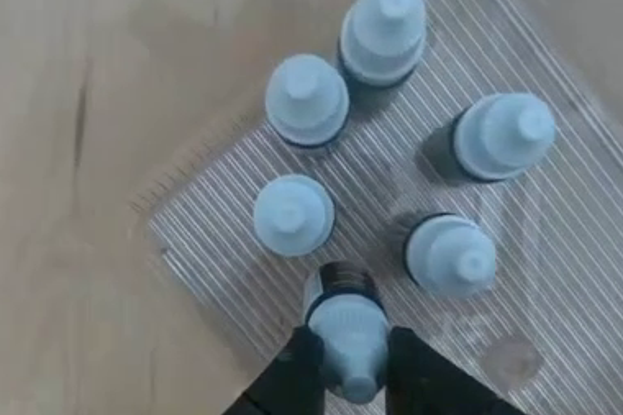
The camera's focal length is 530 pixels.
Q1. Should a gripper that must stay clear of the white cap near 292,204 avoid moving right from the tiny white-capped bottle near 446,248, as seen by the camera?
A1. no

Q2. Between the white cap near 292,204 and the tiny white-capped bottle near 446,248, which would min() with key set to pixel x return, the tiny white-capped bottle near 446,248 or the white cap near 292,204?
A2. the white cap

